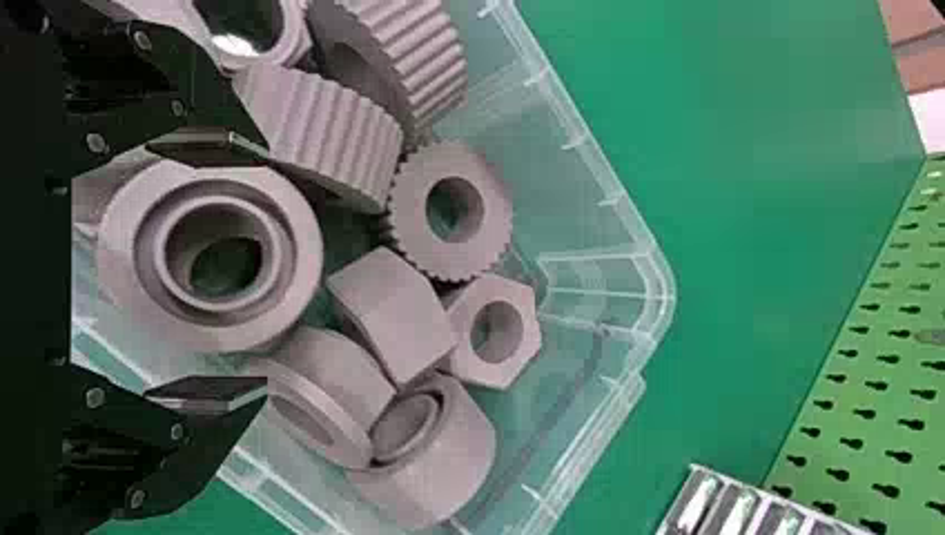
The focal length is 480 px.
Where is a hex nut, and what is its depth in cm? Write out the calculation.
Pixel: (384, 295)
Endpoints: (358, 261), (436, 365)
Size in pixels = √((436 − 358)² + (365 − 261)²) = 130 px
Actual size ≈ 8.5 cm
Distance = focal length × actual size ÷ size in pixels = 480 × 8.5 ÷ 130 = 31.4 cm
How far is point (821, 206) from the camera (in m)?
0.74
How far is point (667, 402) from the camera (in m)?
0.57
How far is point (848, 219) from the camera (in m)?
0.78
